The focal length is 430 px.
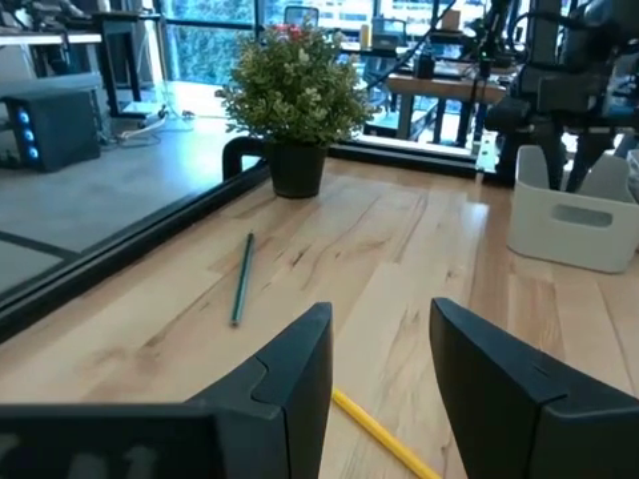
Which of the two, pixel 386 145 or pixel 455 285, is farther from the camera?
pixel 386 145

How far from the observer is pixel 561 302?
1.295 feet

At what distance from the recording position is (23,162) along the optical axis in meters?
3.405

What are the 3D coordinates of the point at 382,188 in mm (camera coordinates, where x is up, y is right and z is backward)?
(78, 97, -652)

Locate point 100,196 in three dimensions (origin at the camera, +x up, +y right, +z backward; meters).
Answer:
(0.299, -1.512, -3.051)

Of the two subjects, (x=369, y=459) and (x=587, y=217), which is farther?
(x=587, y=217)

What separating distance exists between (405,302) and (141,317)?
0.747ft

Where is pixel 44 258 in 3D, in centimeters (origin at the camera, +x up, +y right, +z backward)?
(-10.0, -141.4, -227.5)

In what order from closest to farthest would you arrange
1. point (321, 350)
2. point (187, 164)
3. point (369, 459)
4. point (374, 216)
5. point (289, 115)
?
point (321, 350) < point (369, 459) < point (289, 115) < point (374, 216) < point (187, 164)

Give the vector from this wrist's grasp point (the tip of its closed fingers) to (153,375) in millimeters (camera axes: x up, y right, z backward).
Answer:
(-76, -131, -197)

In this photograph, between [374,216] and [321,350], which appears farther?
[374,216]

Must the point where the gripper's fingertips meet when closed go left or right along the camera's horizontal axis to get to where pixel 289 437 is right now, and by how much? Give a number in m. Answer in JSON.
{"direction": "left", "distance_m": 0.019}

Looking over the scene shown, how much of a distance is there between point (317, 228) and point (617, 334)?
1.061 ft

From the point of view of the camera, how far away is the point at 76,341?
0.335 meters

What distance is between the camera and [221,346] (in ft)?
1.095

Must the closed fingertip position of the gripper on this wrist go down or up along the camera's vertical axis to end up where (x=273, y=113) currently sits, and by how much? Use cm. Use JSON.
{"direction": "up", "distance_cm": 16.8}

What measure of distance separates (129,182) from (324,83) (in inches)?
122.69

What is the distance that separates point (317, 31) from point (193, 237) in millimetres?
292

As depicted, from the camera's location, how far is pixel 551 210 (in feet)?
1.426

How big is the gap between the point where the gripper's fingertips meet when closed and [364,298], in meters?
0.289

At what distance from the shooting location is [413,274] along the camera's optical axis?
435 millimetres

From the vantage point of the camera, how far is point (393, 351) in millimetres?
333

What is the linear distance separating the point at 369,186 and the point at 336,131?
0.154m

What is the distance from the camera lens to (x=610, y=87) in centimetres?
41.3

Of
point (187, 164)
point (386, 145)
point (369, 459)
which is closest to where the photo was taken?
point (369, 459)

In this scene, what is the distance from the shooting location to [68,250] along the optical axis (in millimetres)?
2354

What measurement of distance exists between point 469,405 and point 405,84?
2.032 metres
